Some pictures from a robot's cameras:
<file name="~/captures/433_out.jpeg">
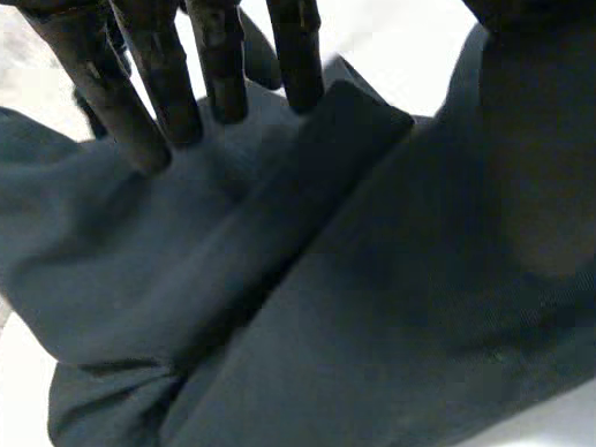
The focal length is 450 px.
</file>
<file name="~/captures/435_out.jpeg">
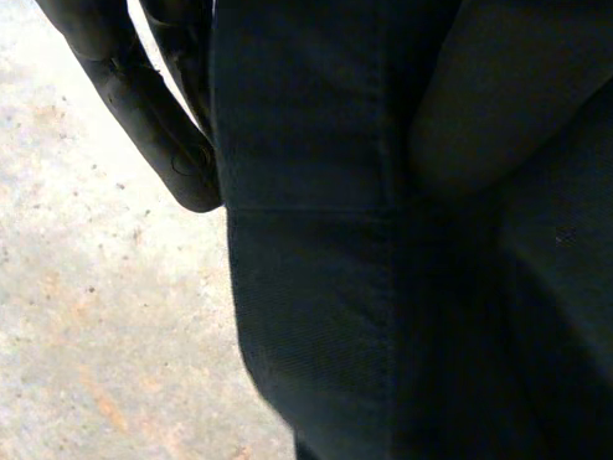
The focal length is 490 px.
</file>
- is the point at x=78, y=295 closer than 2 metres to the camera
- yes
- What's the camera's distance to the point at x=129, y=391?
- The depth is 0.705 metres.
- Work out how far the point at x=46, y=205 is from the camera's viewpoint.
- Maybe 0.742 metres.
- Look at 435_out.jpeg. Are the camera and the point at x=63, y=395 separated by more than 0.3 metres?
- yes
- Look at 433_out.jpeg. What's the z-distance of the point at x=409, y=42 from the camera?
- Roughly 0.352 metres.
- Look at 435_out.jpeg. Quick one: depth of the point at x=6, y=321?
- Maybe 0.711 metres.
